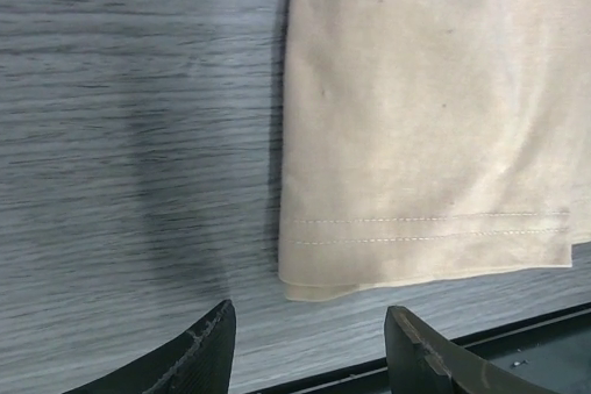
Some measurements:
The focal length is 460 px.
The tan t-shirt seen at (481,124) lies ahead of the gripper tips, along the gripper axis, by 2.2 in.
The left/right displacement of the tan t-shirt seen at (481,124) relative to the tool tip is 2.3 in right.
